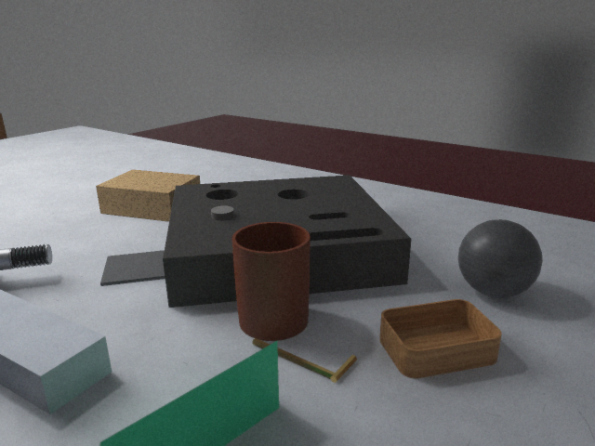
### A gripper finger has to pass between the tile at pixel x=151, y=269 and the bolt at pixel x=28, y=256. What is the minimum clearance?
4.6 cm.

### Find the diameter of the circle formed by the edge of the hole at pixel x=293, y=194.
3.5 cm.

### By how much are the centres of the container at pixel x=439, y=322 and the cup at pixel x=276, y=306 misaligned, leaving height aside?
12.7 cm.

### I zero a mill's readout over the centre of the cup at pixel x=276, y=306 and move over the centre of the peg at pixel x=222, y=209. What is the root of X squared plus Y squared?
12.5 cm.

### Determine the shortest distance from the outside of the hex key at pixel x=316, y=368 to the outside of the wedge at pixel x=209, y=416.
3.4 cm.

